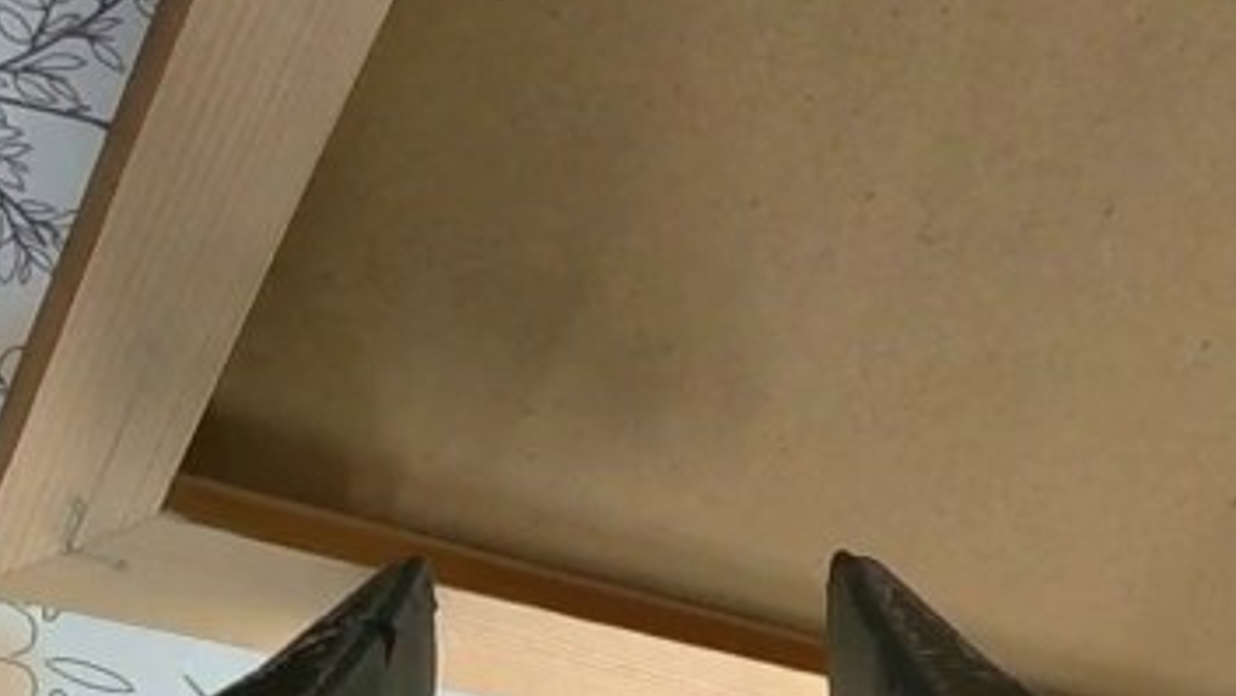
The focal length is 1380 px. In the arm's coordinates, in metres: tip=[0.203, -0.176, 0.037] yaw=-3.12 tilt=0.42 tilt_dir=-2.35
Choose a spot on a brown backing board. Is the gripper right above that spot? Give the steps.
Brown backing board: at (1055, 96)
Spot straight below the gripper: (565, 480)
Offset right in the picture ~ 0.059 m
Offset up in the picture ~ 0.043 m
Picture right, in the arm's axes = (cos(yaw), sin(yaw)) = (cos(-3.12), sin(-3.12)) = (-1.000, -0.022)
Picture up, in the arm's axes = (-sin(yaw), cos(yaw)) = (0.022, -1.000)
Move = offset right * picture right + offset up * picture up = 0.059 * (-1.000, -0.022) + 0.043 * (0.022, -1.000) = (-0.058, -0.044) m
Goal = tip + move = (0.203, -0.176) + (-0.058, -0.044) = (0.145, -0.220) m
Length of the move = sqrt((-0.058)**2 + (-0.044)**2) = 0.073 m
Lined up (within 0.02 m)? 0.073 >= 0.02, so no
